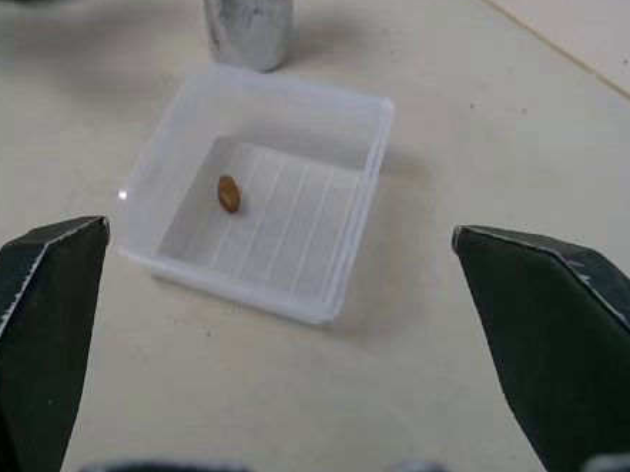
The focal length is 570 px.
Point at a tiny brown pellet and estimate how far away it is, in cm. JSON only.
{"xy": [230, 194], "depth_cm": 27.6}
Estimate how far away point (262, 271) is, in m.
0.26
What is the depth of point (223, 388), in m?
0.23
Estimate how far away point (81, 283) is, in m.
0.09
